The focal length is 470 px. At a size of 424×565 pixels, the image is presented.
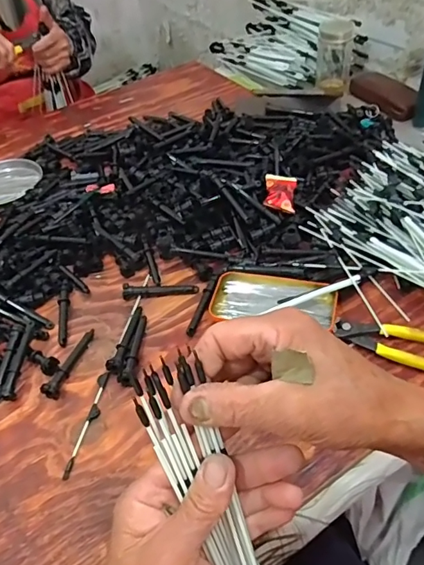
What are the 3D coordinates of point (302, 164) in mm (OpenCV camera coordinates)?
(141, -184, 743)

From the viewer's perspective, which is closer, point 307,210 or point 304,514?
point 304,514

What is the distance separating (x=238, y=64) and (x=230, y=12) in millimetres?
437

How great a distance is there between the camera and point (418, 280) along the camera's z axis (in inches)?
22.15

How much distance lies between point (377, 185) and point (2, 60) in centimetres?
81.5

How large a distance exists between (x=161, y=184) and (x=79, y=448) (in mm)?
414

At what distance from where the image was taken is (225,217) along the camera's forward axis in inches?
26.99

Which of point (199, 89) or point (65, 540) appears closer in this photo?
point (65, 540)

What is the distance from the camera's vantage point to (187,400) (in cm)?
25.8

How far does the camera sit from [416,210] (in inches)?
23.66

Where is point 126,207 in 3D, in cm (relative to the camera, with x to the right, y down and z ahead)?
(-13.0, -11.4, 72.7)

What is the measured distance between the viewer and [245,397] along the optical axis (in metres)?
0.25

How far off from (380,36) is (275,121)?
1.181ft

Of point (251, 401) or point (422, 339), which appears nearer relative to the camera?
point (251, 401)

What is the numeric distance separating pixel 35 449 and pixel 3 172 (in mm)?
569

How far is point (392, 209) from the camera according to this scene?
61.5 centimetres

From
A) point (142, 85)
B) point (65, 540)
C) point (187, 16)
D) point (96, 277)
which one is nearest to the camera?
point (65, 540)

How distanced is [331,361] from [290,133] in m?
0.66

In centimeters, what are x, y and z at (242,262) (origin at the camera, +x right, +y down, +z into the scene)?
(4.0, -2.6, 61.7)

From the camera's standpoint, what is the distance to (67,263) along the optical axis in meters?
0.66

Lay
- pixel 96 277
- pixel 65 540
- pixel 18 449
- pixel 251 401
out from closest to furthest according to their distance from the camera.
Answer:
pixel 251 401, pixel 65 540, pixel 18 449, pixel 96 277

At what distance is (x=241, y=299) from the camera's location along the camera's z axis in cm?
57.8

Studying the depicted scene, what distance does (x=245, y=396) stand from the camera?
25.0 centimetres
